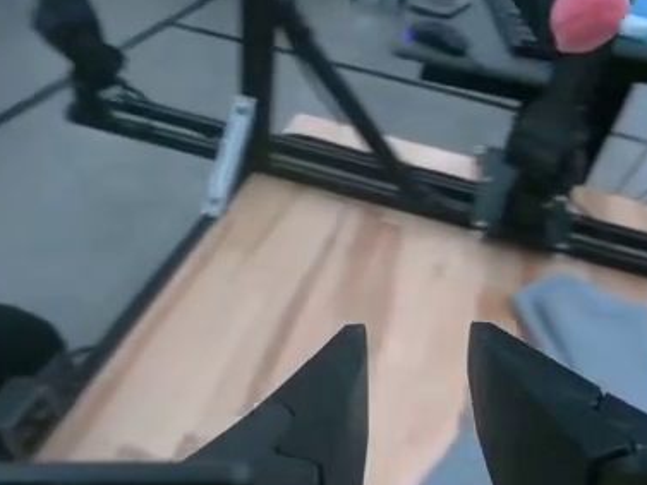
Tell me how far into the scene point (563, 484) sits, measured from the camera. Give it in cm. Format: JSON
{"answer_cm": 6.3}

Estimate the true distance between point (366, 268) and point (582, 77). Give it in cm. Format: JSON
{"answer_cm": 31.2}

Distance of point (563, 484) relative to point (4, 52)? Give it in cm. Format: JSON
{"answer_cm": 324.7}

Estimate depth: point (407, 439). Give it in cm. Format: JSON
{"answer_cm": 48.1}

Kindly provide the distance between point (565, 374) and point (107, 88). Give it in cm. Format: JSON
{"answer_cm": 81.2}

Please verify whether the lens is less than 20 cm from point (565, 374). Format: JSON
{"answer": true}

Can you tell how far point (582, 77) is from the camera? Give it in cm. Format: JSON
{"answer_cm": 57.0}

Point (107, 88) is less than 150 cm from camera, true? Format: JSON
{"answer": true}

